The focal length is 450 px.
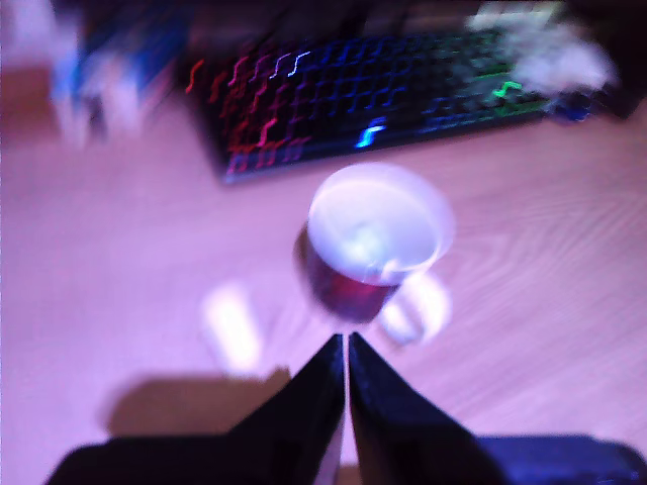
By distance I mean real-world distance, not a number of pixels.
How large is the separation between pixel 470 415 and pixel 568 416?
6.5 centimetres

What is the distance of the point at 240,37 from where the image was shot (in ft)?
1.287

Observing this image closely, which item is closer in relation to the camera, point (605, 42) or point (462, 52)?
point (462, 52)

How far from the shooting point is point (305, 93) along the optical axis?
1.204ft

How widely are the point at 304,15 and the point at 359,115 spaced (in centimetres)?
12.7

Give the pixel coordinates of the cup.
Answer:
(374,237)

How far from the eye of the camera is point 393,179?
11.79 inches

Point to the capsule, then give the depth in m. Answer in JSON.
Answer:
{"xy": [233, 325], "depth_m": 0.280}

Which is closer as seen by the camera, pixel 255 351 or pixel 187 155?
pixel 255 351

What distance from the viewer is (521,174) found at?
1.348 ft

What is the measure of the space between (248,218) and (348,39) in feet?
0.666

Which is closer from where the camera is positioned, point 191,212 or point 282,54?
point 191,212

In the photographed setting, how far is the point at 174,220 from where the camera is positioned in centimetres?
31.6

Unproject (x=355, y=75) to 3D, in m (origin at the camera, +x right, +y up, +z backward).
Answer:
(0.024, 0.145, -0.387)

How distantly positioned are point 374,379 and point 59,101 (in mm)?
369

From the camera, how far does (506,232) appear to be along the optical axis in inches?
14.40

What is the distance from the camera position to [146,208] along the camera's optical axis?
1.041ft

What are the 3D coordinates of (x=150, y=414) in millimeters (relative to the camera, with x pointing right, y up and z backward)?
(-93, -89, -242)

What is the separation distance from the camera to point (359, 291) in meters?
0.269
